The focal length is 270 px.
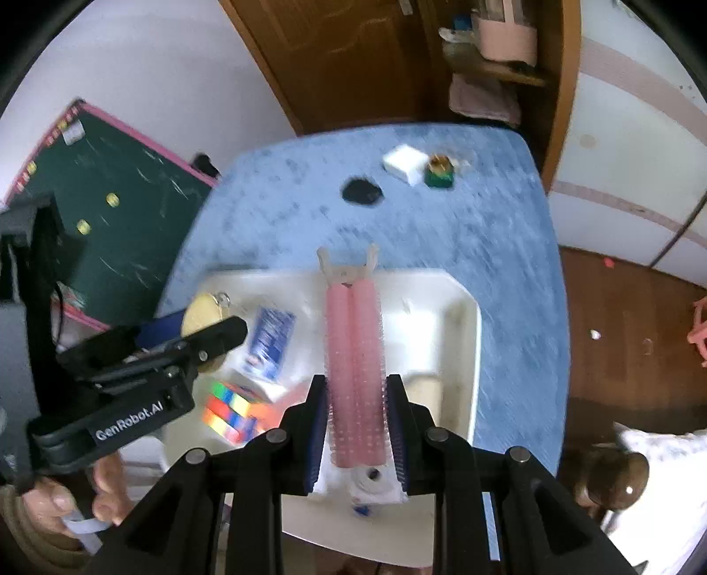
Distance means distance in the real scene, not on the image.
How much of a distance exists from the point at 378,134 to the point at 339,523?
0.58 metres

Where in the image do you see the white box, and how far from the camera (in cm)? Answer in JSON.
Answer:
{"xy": [404, 165], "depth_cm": 34.2}

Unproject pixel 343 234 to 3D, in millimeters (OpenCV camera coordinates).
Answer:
(-19, -105, 357)

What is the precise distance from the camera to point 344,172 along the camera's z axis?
406 mm

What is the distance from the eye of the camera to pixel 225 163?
0.94 metres

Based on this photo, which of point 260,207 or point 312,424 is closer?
point 312,424

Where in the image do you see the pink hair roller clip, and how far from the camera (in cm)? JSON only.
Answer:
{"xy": [354, 354], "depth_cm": 12.0}

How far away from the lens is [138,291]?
1.618 ft

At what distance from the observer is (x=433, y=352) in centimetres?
26.8

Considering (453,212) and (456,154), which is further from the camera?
(456,154)

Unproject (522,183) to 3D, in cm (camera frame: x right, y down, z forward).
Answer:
(23.9, -18.6, 31.0)

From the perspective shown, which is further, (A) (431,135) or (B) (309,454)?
(A) (431,135)

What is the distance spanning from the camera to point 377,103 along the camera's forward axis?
1.07 m

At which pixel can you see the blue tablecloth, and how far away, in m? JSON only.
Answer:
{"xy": [508, 266], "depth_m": 0.278}

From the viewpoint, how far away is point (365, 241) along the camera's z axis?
343mm

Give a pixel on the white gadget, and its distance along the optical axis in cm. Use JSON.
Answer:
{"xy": [369, 484], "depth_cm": 21.7}

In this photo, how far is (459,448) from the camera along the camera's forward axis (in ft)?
0.23

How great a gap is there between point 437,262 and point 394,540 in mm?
291

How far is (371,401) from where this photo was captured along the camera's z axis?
0.376ft

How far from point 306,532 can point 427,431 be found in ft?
0.60

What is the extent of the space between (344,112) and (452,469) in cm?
156.0
